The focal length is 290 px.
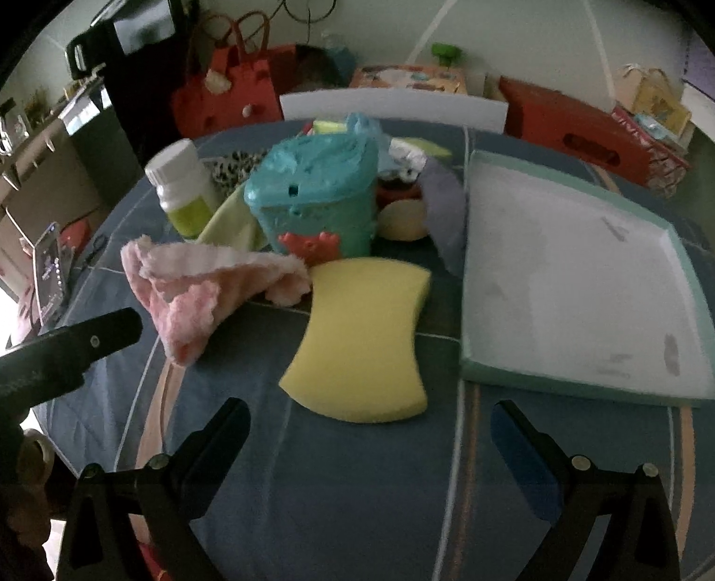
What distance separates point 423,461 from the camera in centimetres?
13.4

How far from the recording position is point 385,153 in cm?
25.9

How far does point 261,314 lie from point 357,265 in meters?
0.08

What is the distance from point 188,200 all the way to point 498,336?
0.27 m

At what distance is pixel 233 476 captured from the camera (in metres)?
0.14

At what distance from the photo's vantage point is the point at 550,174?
0.797 ft

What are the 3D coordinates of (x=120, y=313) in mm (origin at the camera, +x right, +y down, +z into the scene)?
(-116, 8, 106)

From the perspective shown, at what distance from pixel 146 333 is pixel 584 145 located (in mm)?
724

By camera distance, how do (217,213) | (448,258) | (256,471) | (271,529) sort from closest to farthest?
(271,529)
(256,471)
(448,258)
(217,213)

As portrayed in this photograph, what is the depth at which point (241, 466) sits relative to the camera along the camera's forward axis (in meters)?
0.14

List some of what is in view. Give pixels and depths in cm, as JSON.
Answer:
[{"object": "shallow green-rimmed tray", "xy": [475, 276], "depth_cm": 19.8}, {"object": "yellow sponge", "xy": [363, 332], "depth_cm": 15.3}]

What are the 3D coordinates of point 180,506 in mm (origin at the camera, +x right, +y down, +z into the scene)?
(-46, 53, 47)

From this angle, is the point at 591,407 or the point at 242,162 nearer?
the point at 591,407

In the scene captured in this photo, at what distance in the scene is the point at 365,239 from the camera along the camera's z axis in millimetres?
194

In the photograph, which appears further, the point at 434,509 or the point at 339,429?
the point at 339,429

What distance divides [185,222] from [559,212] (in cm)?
37.0

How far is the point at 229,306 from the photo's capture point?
0.605 feet

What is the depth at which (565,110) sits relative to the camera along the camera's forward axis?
0.36 m
